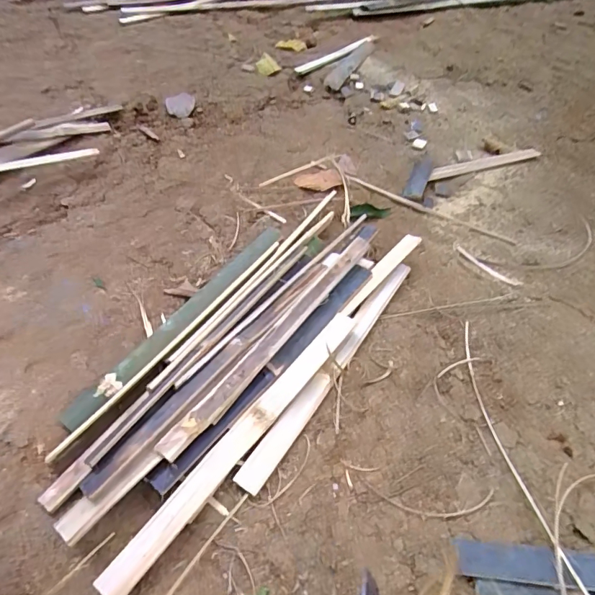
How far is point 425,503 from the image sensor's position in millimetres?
478

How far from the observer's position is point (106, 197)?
0.81 m

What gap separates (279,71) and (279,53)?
16.8 centimetres

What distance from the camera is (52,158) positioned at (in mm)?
813

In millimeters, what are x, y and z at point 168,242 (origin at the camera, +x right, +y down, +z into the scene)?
(-214, -91, 724)

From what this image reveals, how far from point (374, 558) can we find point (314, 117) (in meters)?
0.86

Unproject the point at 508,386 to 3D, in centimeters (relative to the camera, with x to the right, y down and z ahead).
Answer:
(28.1, 11.8, 58.2)

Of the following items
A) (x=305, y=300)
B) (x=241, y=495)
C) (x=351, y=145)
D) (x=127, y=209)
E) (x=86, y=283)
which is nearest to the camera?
(x=241, y=495)

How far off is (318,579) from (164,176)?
71.3cm

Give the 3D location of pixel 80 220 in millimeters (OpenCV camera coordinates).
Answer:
(-380, -135, 766)

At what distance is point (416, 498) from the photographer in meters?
0.48

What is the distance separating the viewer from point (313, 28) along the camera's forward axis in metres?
1.40

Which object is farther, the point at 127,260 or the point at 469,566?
the point at 127,260

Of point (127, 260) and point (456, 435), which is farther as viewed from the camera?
point (127, 260)

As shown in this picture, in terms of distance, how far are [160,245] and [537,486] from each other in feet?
2.04

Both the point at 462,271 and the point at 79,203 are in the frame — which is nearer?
the point at 462,271

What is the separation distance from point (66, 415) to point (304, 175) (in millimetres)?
563

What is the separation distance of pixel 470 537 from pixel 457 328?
279 millimetres

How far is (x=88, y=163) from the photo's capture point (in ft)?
2.87

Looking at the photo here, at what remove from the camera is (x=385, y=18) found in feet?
4.71

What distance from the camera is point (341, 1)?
1.52 metres

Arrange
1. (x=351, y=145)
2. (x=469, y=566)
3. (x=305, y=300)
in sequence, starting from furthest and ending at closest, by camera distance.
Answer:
(x=351, y=145) → (x=305, y=300) → (x=469, y=566)

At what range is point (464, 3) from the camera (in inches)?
63.45
